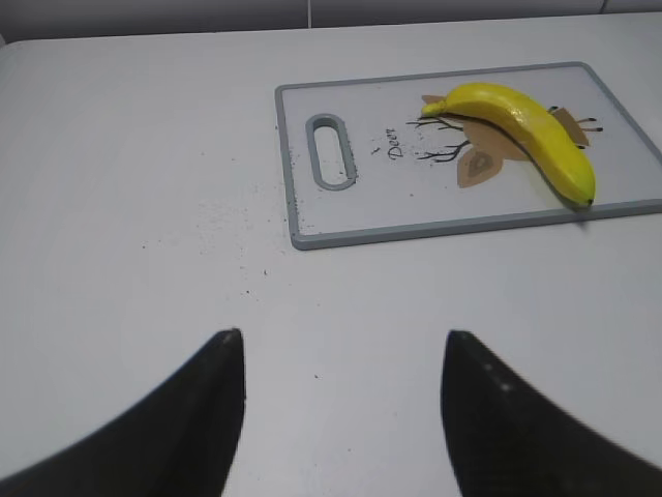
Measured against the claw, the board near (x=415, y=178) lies right.
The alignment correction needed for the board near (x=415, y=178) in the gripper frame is 7.1 cm to the right and 4.5 cm down.
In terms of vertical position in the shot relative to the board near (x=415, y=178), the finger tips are further down.
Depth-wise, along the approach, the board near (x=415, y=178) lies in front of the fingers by 35.8 cm.
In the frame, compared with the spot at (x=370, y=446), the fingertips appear higher.
